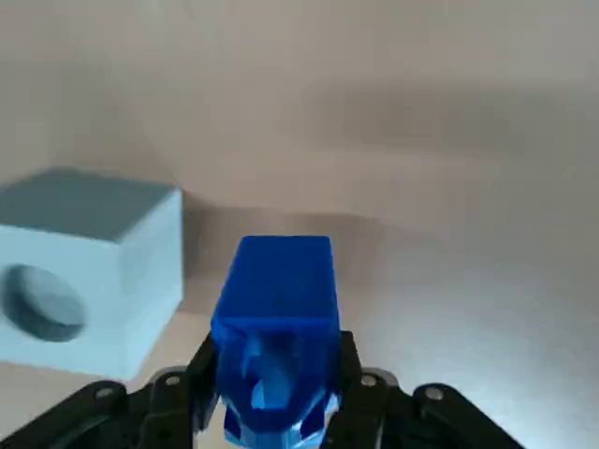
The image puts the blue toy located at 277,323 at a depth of 0.124 metres.
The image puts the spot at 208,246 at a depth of 0.257 metres.
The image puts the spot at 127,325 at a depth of 0.196 metres.
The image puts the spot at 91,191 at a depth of 0.225 metres.
